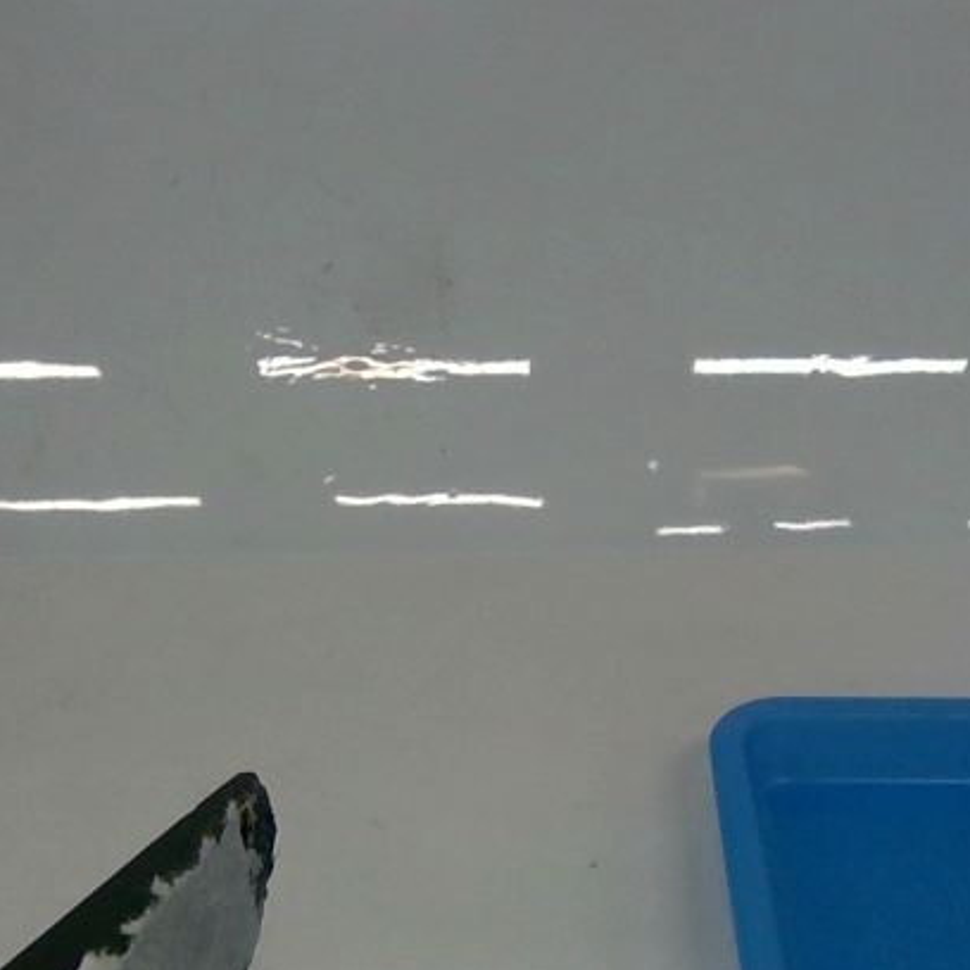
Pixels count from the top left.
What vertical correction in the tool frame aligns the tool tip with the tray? Measured in the wrist cam image, the tray's vertical distance from the end effector's aim line is 21.3 centimeters down.
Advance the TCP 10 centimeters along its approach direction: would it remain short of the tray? Yes.
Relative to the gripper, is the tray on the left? No.
